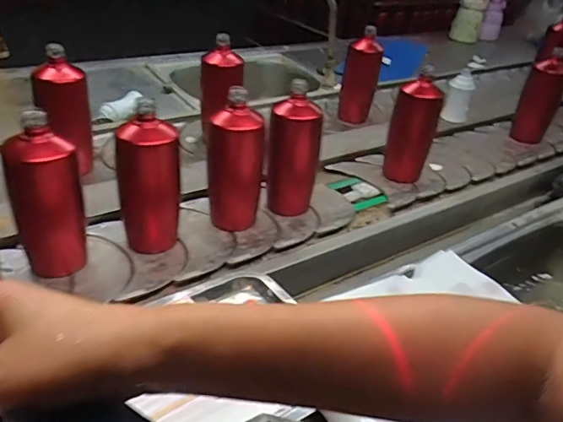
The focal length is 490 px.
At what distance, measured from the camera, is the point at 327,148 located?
1.068m

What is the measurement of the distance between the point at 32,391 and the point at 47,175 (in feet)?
1.293

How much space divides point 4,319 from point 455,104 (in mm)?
1201

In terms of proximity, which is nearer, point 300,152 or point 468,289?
point 468,289

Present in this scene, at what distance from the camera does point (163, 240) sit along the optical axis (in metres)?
0.679

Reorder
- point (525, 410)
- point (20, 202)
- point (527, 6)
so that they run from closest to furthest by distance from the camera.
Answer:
point (525, 410)
point (20, 202)
point (527, 6)

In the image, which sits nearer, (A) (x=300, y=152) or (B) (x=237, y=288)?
(B) (x=237, y=288)

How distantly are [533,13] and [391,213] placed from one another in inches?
68.44

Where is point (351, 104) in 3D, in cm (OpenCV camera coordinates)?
(17.1, -26.0, 118.1)

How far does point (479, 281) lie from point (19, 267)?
61.1 cm

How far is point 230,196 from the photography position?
2.377ft

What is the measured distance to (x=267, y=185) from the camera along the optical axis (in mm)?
787

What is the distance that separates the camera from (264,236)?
725 mm

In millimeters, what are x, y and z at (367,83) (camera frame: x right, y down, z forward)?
(202, -298, 1139)

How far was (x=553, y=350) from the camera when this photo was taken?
25.7 cm

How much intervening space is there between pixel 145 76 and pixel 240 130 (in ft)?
2.688

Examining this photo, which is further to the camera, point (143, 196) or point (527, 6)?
point (527, 6)

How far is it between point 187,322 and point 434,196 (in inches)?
28.14

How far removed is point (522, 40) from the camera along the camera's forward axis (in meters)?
2.226

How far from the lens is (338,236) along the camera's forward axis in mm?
732

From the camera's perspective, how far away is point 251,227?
759 mm

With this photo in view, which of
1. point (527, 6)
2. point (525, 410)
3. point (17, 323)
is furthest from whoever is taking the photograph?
point (527, 6)

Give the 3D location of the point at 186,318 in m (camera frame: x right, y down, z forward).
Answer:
(-0.048, 0.054, 0.245)
